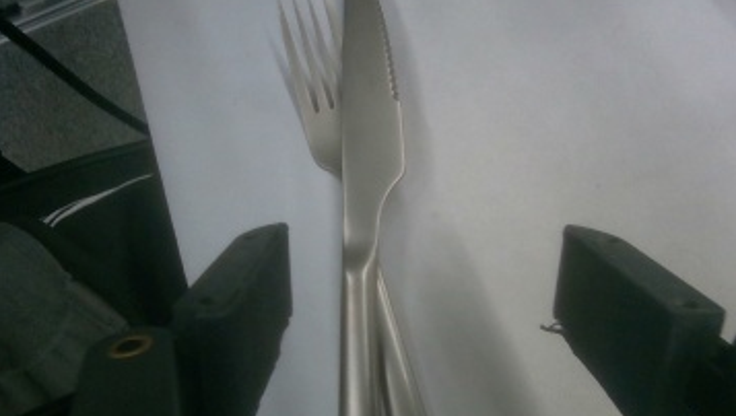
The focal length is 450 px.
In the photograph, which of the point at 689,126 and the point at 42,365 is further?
the point at 42,365

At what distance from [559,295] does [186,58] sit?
0.549ft

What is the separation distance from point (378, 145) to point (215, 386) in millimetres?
106

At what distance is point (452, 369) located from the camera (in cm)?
13.6

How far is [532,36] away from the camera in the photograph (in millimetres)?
169

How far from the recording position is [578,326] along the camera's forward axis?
0.290 ft

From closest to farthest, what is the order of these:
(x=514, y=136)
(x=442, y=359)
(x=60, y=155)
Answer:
(x=442, y=359)
(x=514, y=136)
(x=60, y=155)

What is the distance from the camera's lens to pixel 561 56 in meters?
0.164

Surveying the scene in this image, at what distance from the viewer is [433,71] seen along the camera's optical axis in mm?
169

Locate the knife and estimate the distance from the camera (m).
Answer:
[368, 161], 0.155 m

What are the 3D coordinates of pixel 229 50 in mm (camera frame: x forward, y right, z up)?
(184, -56, 64)

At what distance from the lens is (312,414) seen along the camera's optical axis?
5.39 inches

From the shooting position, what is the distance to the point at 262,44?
18.3cm

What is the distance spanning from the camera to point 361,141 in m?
0.157

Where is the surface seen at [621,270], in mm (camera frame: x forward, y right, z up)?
(76, 44, -11)

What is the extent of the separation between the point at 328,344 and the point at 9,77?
1.284 meters

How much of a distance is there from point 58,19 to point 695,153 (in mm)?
1330

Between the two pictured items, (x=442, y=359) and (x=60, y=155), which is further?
(x=60, y=155)

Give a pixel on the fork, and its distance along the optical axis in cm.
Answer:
(308, 89), 17.3 cm
